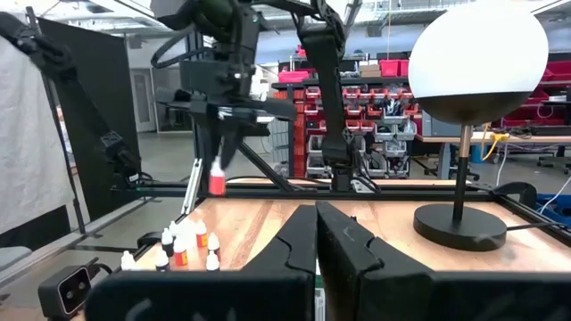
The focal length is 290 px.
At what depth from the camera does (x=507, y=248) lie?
47.9cm

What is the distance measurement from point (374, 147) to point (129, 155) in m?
1.830

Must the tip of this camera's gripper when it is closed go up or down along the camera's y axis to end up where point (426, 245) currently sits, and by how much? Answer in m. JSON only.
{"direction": "down", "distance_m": 0.127}

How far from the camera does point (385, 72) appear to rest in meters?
2.135

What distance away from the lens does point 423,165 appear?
3.317m

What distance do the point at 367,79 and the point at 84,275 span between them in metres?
2.128

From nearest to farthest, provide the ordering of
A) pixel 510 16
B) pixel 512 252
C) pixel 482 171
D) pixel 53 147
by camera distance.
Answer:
pixel 510 16 < pixel 512 252 < pixel 53 147 < pixel 482 171

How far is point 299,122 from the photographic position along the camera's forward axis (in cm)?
250.2

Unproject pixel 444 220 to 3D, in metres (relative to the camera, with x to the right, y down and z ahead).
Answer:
(0.293, 0.110, 0.533)

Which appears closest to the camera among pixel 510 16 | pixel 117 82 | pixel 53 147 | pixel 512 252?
pixel 510 16

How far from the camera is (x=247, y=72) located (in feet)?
1.170

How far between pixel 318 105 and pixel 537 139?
1.592 meters

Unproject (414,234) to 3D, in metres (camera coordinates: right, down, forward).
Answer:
(0.238, 0.137, 0.536)

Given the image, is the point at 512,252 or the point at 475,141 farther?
the point at 475,141

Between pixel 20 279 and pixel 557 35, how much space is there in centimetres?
667.4

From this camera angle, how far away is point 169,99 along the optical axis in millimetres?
363

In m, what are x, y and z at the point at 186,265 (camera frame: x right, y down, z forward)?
(-0.161, 0.165, 0.459)

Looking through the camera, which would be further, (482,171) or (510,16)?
(482,171)

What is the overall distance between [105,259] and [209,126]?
7.012 feet

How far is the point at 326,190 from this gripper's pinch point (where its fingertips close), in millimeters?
661

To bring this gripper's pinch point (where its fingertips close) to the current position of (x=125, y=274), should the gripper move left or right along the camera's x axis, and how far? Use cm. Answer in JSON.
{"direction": "left", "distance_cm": 3.1}

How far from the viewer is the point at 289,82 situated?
2501 millimetres

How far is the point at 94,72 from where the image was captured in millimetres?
2485

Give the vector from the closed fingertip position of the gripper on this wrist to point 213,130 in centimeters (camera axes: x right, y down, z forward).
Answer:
(-10.3, -5.8, 25.4)

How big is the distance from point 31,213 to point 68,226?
1.159 feet

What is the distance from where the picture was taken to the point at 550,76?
11.627 ft

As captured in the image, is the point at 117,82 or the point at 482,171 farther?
the point at 482,171
